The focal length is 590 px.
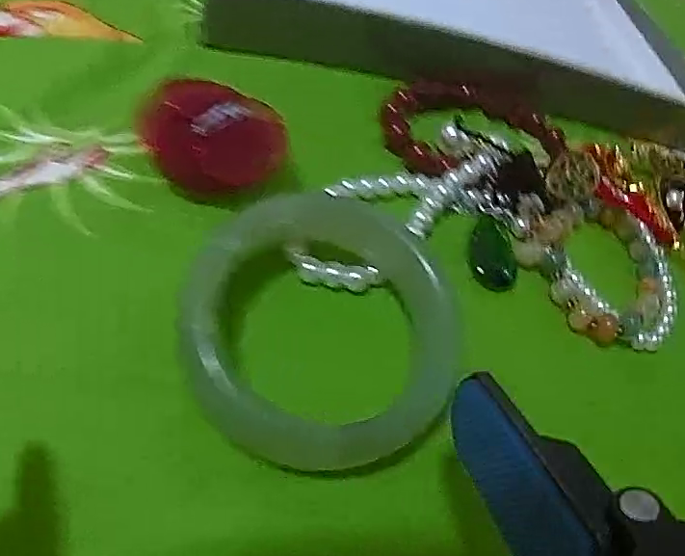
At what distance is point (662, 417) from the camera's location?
7.68 inches

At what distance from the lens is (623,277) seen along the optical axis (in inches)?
8.99

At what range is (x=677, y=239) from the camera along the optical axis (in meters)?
0.248

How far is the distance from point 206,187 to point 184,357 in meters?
0.060

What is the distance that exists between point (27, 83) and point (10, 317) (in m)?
0.100

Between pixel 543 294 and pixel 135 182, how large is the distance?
0.147 metres

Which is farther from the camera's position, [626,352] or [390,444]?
[626,352]

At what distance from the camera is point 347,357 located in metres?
0.171

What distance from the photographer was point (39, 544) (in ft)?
0.383

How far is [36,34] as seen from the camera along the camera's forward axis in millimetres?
205

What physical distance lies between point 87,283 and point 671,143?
1.016 feet

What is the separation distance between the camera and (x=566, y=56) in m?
0.320

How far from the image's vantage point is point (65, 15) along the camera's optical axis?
0.217 metres

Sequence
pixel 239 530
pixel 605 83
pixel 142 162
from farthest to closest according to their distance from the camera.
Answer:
pixel 605 83
pixel 142 162
pixel 239 530

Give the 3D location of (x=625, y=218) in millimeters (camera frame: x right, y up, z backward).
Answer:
(125, 22, -237)

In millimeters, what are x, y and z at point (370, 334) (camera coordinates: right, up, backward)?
(9, -17, -177)

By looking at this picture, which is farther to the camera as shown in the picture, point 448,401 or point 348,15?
point 348,15
